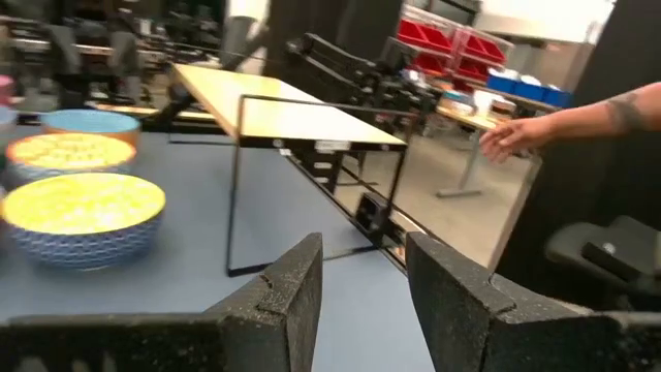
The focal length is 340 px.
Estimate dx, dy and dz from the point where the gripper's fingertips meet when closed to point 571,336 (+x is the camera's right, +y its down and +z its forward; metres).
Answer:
(0.020, -0.001, -0.068)

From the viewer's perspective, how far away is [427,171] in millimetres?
2757

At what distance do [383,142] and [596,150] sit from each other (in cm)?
121.0

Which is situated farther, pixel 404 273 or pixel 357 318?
pixel 404 273

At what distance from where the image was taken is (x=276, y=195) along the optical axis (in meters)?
0.516

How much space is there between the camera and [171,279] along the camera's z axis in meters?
0.300

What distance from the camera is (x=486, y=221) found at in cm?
208.6

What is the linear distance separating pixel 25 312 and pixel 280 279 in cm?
27.3

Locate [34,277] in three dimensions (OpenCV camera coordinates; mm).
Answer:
(-237, 70, 262)

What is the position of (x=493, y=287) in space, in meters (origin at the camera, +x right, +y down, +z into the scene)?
(0.033, 0.020, 0.068)

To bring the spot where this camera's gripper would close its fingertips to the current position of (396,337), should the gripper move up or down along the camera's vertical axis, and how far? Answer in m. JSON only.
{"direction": "down", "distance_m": 0.122}

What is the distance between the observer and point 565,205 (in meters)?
1.252

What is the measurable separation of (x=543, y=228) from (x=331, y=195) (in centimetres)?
112.4

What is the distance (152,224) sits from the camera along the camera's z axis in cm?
31.8

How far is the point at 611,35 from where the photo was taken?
107.4 centimetres

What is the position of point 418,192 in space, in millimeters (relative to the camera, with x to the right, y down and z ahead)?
(576, 23, 2263)

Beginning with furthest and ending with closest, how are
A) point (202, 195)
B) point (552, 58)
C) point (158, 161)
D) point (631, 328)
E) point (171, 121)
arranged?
1. point (552, 58)
2. point (171, 121)
3. point (158, 161)
4. point (202, 195)
5. point (631, 328)

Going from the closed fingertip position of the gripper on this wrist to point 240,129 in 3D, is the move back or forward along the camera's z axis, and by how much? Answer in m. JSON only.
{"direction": "forward", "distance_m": 0.168}

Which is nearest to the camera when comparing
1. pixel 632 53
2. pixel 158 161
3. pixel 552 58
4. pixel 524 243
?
pixel 158 161

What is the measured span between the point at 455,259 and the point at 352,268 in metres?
0.327

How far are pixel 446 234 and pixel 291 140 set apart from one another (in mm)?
1656

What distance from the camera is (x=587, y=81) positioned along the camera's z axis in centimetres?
113.1

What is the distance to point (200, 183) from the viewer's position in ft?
1.574

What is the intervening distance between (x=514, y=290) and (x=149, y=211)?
0.364m

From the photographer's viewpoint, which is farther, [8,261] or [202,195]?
[202,195]

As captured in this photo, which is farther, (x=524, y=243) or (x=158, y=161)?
(x=524, y=243)

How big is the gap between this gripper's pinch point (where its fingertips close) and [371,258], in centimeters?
33.1
